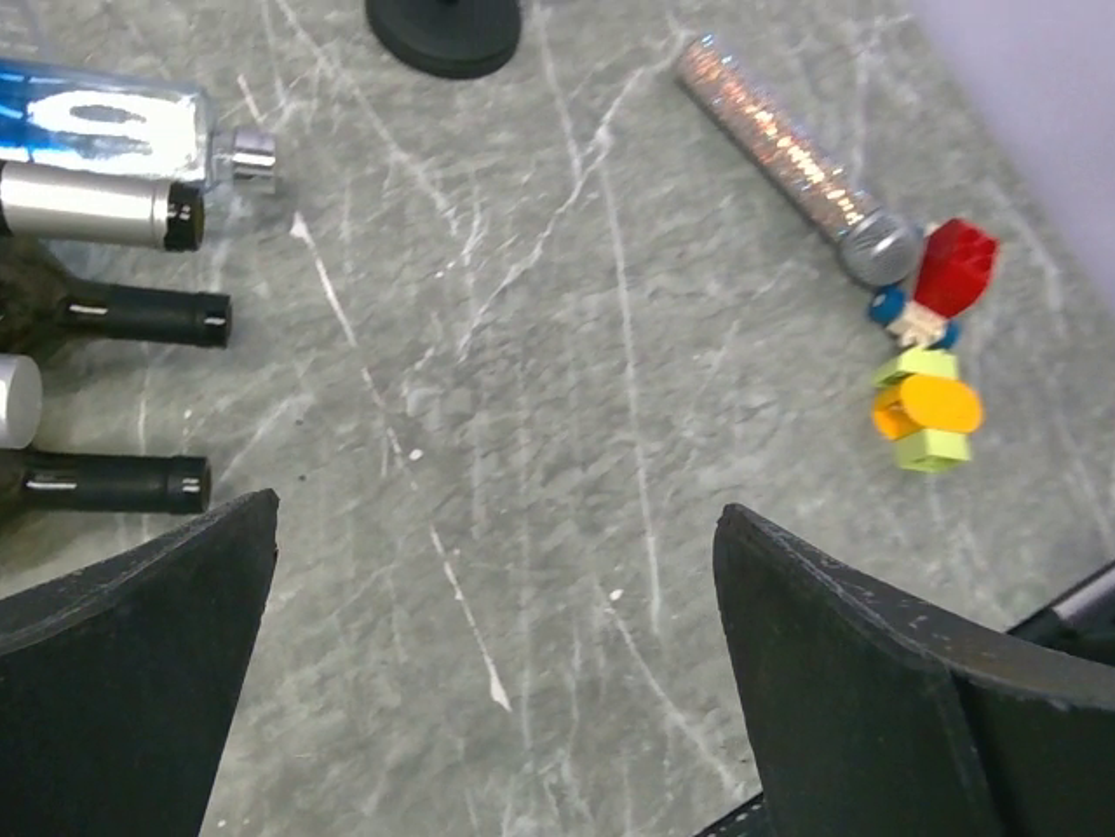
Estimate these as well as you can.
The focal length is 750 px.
Question: If the only one of the glittery microphone and the green wine bottle at <6, 304> left unmoved is the one nearest the lens, is the green wine bottle at <6, 304> left unmoved?
a. no
b. yes
Answer: b

Question: Suppose the picture is mirrored left-to-right. Is the red block at <959, 257> then to the left or right of the green wine bottle at <6, 304>?
a. left
b. right
Answer: a

Question: To get the green wine bottle at <6, 304> sharp after focusing on the glittery microphone, would the focus have to move farther out?
a. yes
b. no
Answer: b

Question: If someone behind the camera can't find the green wine bottle at <6, 304>, should I say check to the left or right of the red block at <959, 257>?
a. left
b. right
Answer: a

Question: On which side should I place a label so it sits over the glittery microphone, left or right?
a. left
b. right
Answer: b

Question: If I push the glittery microphone from its left side, will it move away from the centre or toward the centre of the photo?
a. toward the centre
b. away from the centre
Answer: b

